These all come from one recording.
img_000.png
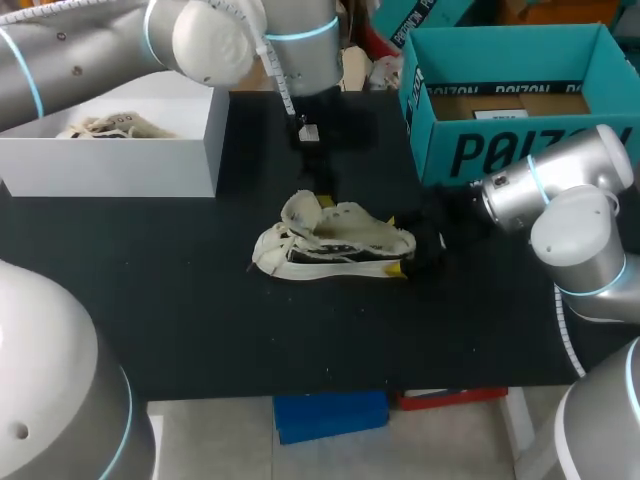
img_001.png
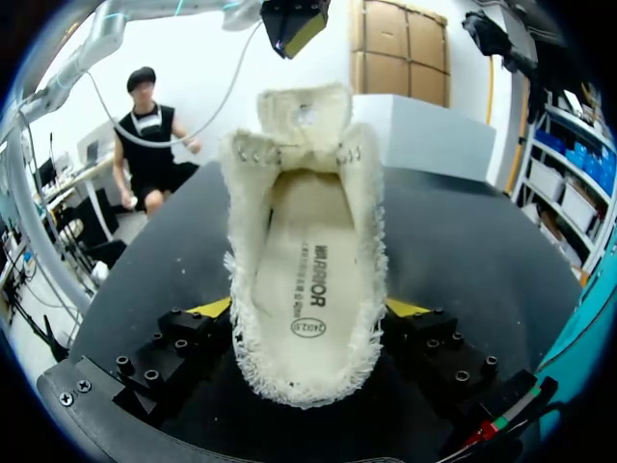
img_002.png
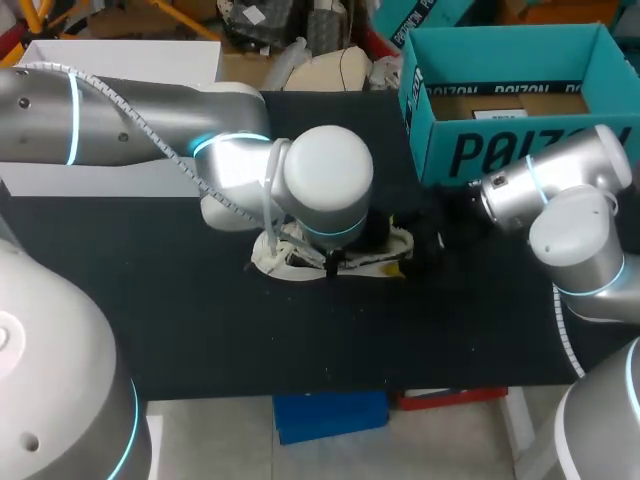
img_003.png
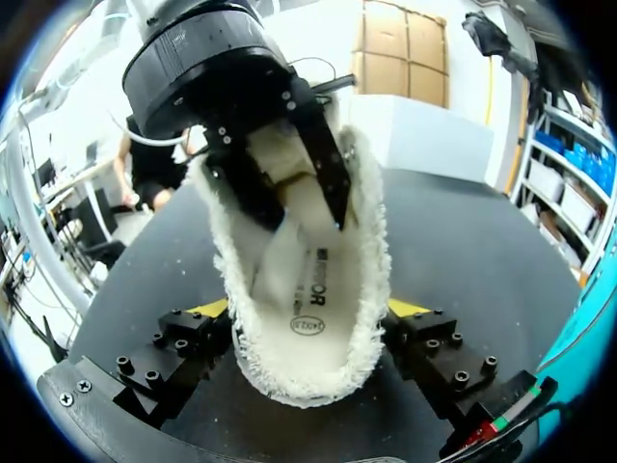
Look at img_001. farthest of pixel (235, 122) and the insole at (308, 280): pixel (235, 122)
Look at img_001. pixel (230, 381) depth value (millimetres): 84
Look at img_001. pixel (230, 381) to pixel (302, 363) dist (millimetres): 46
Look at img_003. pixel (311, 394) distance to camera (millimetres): 62
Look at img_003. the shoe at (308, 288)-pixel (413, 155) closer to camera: shoe at (308, 288)
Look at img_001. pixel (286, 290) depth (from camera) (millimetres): 114
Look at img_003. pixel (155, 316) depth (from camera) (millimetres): 109
